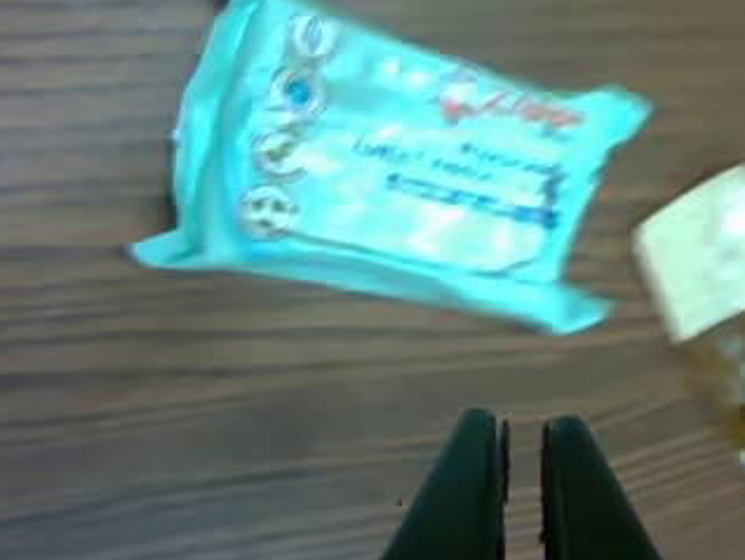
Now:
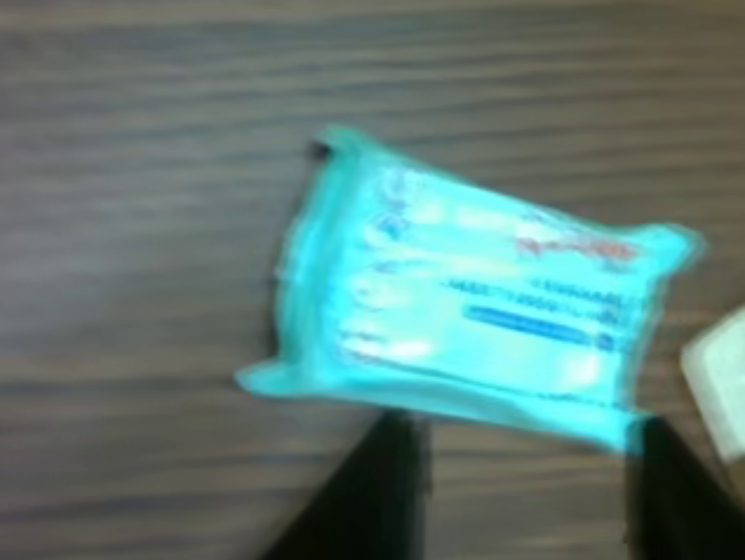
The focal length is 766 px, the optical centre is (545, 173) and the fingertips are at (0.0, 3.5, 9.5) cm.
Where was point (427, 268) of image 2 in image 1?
[342, 131]
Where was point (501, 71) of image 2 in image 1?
out of view
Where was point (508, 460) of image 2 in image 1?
[435, 338]
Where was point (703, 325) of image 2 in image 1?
[655, 202]
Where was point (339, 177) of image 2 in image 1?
[241, 27]
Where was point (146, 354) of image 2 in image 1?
[20, 221]
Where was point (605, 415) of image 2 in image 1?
[542, 294]
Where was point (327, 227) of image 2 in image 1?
[229, 83]
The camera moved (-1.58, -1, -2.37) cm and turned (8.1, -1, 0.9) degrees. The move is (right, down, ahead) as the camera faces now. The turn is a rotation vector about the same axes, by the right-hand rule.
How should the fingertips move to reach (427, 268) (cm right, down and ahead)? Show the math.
In image 1: (342, 131)
Lens distortion: small
Corrected for the turn = (342, 131) rotated by (-8.1, 1, -0.9) degrees = (356, 243)
Shift in x = 356 - 427 = -71 px
Pixels from centre = 356 - 545 = -189 px
Depth = (focal length * move right - pixels from centre * move ahead) / shift = (766 * (-1.58) - (-189) * (-2.37)) / (-71) = (-1210.28 - 447.93) / (-71) = -1658.21 / (-71) = 23.4 cm
Right of the camera = (x - centre x) * depth / focal length = (427 - 545) * 23.4 / 766 = -3.6 cm
Down from the camera = (y - centre y) * depth / focal length = (268 - 173) * 23.4 / 766 = 2.9 cm
From the fingertips = (right, down, depth) - fingertips = (-3.6, 2.9, 23.4) - (0.0, 3.5, 9.5) = (-3.6, -0.6, 13.9) cm
Is that point where the fingertips would close? no
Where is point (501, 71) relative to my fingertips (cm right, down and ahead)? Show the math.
In image 1: out of view, so can't triangulate
Depth by eye: about 26.9 cm
Right of the camera = (x - centre x) * depth / focal length = (501 - 545) * 26.9 / 766 = -1.5 cm
Down from the camera = (y - centre y) * depth / focal length = (71 - 173) * 26.9 / 766 = -3.6 cm
From the fingertips = (right, down, depth) - fingertips = (-1.5, -3.6, 26.9) - (0.0, 3.5, 9.5) = (-1.5, -7.1, 17.4) cm
Is that point where the fingertips would close? no
